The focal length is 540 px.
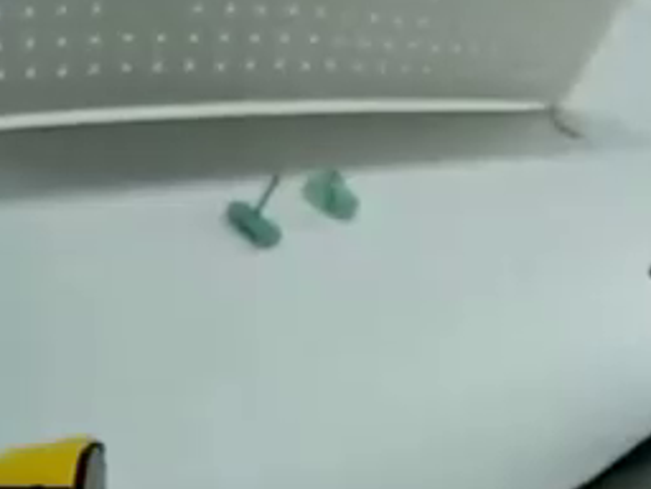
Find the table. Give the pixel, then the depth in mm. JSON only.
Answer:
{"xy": [288, 210], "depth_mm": 397}

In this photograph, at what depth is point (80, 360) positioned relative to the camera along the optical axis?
278 mm

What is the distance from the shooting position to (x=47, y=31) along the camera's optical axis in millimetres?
331

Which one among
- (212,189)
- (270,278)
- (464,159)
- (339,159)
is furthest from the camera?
(464,159)

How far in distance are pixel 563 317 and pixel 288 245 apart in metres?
0.215

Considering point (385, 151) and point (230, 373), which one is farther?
point (385, 151)

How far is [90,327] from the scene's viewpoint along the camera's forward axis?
0.960ft

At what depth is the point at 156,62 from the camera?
0.389 meters

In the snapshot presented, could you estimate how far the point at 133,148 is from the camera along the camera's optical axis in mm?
398

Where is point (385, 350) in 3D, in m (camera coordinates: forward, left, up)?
(0.333, -0.036, -0.066)

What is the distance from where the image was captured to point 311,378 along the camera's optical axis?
12.16 inches

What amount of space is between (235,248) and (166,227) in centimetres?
4.9

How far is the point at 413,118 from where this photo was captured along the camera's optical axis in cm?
52.7

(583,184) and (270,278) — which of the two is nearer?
(270,278)

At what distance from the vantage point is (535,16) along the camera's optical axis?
497 millimetres

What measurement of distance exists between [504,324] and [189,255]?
22.2 cm

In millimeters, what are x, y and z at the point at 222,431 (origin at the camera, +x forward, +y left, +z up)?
(274, 56, -100)

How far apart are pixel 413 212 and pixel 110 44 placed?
27.0 centimetres
